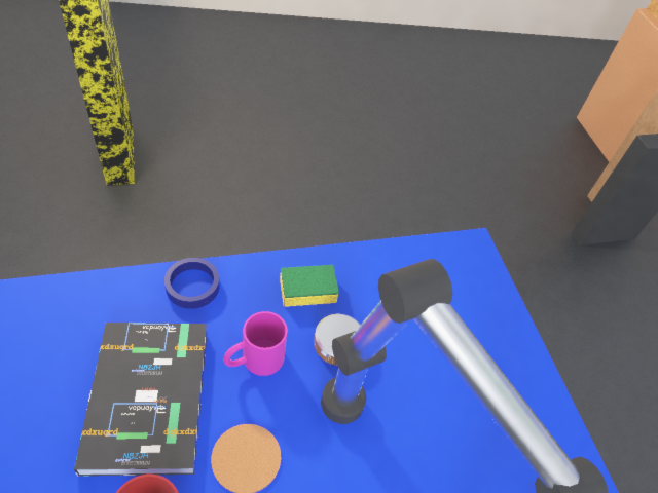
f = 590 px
Q: does the mug at (263, 336) sit closer to the lens than the point at (176, 244) does
Options: Yes | No
A: Yes
Q: Depth of the coaster at (246, 458) from the viewer?
Options: 44 cm | 87 cm
A: 87 cm
Q: Judging by depth only, is the point at (409, 227) nearer to the viewer than the book at (144, 401)?
Options: Yes | No
A: No
Q: Can you tell how far the point at (100, 150) is from the camera?
Options: 153 cm | 103 cm | 340 cm | 228 cm
A: 228 cm
Q: camera to the point at (215, 105) longer than camera to the point at (248, 272)?
Options: Yes | No
A: Yes
